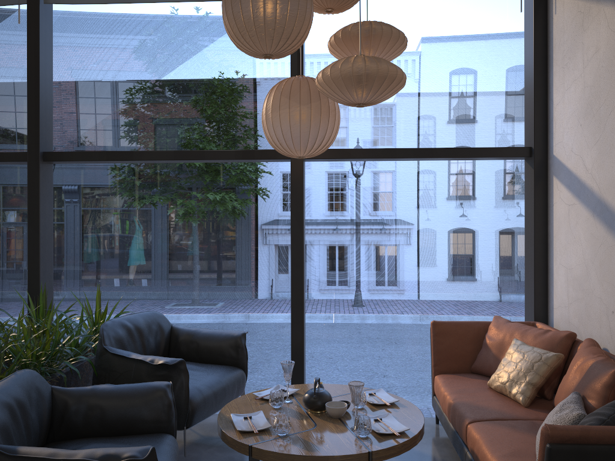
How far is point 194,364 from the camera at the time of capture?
3.80m

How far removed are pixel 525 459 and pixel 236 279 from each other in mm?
2543

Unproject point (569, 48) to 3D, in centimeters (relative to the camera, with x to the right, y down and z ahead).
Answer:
(177, -122, 359)

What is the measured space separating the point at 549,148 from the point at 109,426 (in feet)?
11.3

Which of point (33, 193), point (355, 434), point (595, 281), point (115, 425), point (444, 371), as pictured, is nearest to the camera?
point (355, 434)

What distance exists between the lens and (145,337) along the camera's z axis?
3.75 metres

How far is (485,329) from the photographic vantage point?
385cm

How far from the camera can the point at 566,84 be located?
143 inches

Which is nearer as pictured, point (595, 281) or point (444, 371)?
point (595, 281)

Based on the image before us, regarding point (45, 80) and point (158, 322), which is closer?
point (158, 322)

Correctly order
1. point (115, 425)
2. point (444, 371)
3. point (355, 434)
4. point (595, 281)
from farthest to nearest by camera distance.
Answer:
1. point (444, 371)
2. point (595, 281)
3. point (115, 425)
4. point (355, 434)

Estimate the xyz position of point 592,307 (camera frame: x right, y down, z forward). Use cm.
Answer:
(175, 47, 327)

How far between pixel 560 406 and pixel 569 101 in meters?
2.16

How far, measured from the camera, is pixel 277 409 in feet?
9.59

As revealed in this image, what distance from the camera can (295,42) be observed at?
267 cm

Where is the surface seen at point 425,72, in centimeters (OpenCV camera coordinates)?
(93, -124, 420)

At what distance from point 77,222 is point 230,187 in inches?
51.0

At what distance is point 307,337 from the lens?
4255mm

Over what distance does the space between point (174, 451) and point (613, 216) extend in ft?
8.81

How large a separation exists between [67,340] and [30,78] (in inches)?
81.2

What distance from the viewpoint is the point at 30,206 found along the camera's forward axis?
4.17m

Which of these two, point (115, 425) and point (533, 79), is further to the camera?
point (533, 79)

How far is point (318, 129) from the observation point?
298cm
